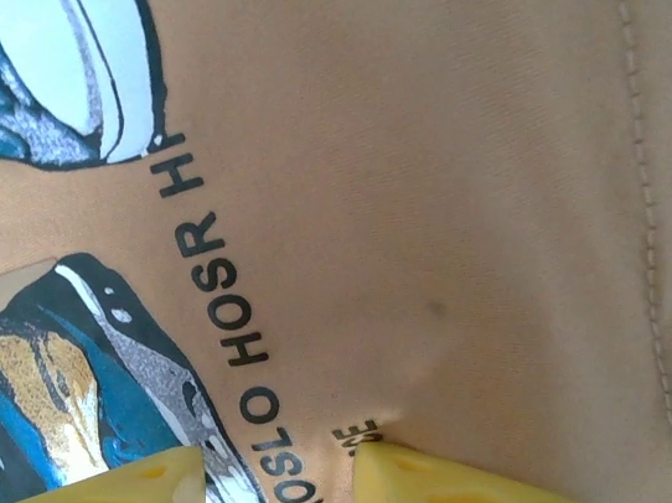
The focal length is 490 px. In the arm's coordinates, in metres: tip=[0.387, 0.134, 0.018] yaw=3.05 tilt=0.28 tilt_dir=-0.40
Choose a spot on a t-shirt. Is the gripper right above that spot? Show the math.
T-shirt: at (270, 227)
Where the gripper would land: (284, 461)
Offset right in the picture: about -0.001 m
Offset up in the picture: about 0.047 m
Picture right, in the arm's axes = (cos(yaw), sin(yaw)) = (cos(3.05), sin(3.05)) = (-0.996, 0.091)
Picture up, in the arm's axes = (-sin(yaw), cos(yaw)) = (-0.091, -0.996)
Move = offset right * picture right + offset up * picture up = -0.001 * (-0.996, 0.091) + 0.047 * (-0.091, -0.996) = (-0.003, -0.047) m
New position = tip + move = (0.387, 0.134) + (-0.003, -0.047) = (0.384, 0.087) m
Length of the move = sqrt((-0.003)^2 + (-0.047)^2) = 0.047 m
Lined up (within 0.02 m)? 0.047 >= 0.02, so no
